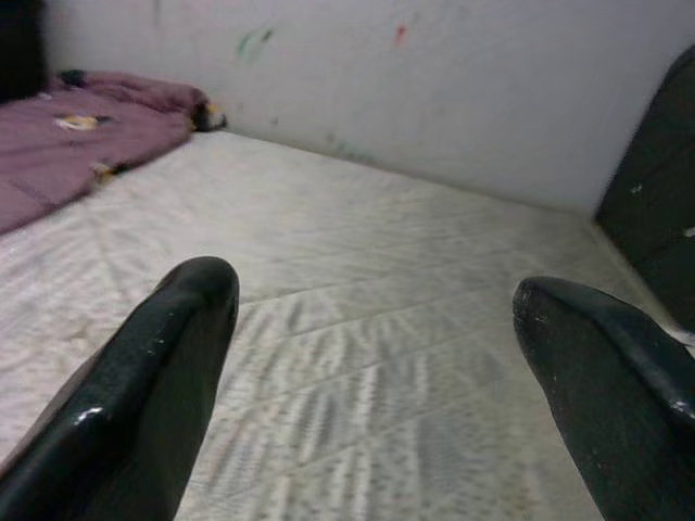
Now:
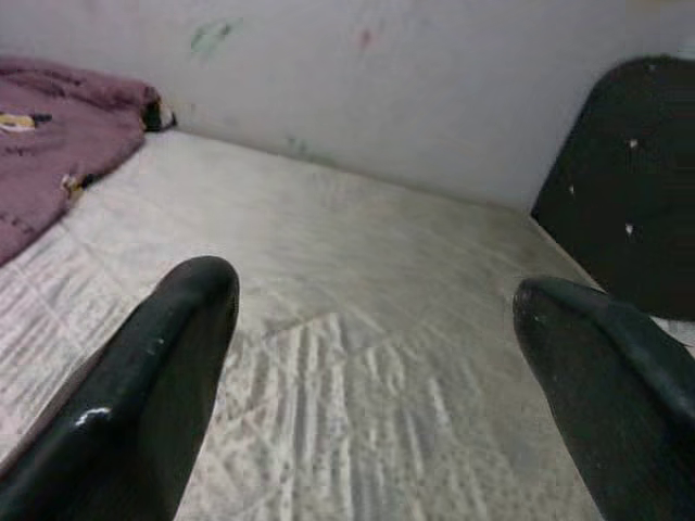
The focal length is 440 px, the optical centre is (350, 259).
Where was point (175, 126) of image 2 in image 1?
[224, 127]
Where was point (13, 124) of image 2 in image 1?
[79, 124]
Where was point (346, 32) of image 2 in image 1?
[381, 27]
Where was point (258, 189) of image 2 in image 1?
[280, 182]
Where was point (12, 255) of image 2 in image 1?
[25, 222]
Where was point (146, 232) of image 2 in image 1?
[150, 213]
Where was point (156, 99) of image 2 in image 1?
[204, 101]
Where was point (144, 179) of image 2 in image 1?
[173, 170]
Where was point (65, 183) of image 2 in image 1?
[91, 168]
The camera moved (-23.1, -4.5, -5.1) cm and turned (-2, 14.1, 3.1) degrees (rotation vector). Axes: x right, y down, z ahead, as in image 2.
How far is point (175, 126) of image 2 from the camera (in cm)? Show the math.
Match in image 1: (224, 127)
Lens distortion: small
Corrected for the turn = (224, 127) rotated by (2, -14.1, -3.1) degrees = (84, 105)
Shift in x = 84 − 175 = -91 px
Pixels from centre = 84 − 350 = -266 px
Depth = (focal length × move right − pixels from centre × move ahead) / shift = (440 × (-23.1) − (-266) × (-5.1)) / (-91) = (-10164 − 1356.6) / (-91) = -11520.6 / (-91) = 126.6 cm
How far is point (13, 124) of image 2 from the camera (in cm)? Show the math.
Match in image 1: (79, 124)
Lens distortion: small
Corrected for the turn = (79, 124) rotated by (2, -14.1, -3.1) degrees = (-117, 96)
Shift in x = -117 − 13 = -130 px
Pixels from centre = -117 − 350 = -467 px
Depth = (focal length × move right − pixels from centre × move ahead) / shift = (440 × (-23.1) − (-467) × (-5.1)) / (-130) = (-10164 − 2381.7) / (-130) = -12545.7 / (-130) = 96.5 cm
